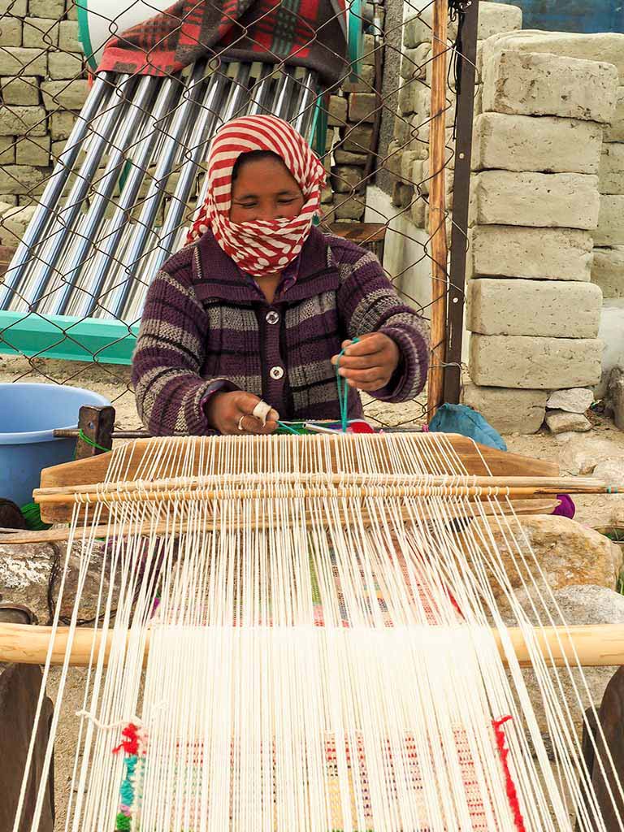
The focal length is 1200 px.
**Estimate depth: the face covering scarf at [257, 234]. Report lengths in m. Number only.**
2.12

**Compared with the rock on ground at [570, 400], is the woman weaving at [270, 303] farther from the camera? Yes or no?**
No.

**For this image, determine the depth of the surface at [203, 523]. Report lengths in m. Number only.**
1.55

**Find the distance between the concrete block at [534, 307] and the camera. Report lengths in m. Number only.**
3.24

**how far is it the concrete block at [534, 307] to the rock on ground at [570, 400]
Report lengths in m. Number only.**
0.31

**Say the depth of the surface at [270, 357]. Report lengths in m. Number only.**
2.24

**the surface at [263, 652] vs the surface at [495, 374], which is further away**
surface at [495, 374]

